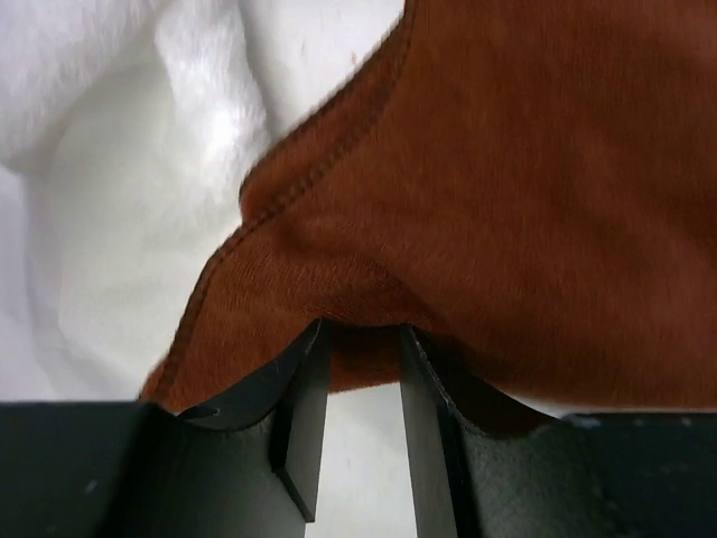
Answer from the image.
Estimate depth: the surface at (362, 355). I need it in metres. No need to be exact.

0.15 m

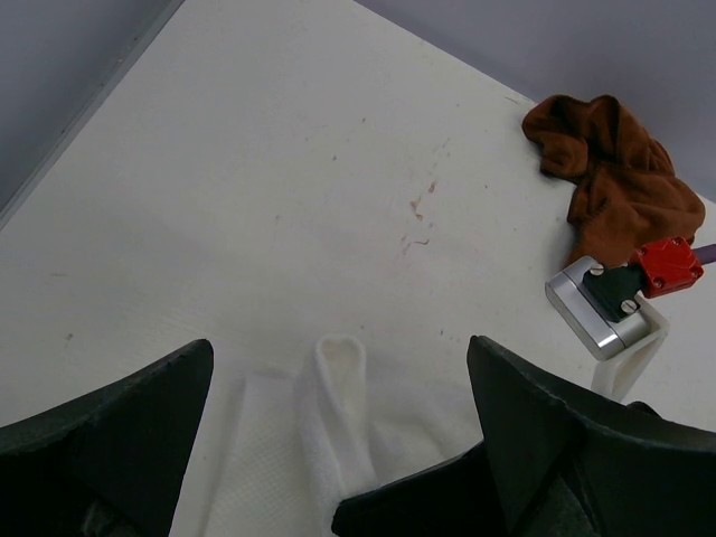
Estimate depth: the surface at (443, 348). I need it in metres. No need to be exact.

0.40 m

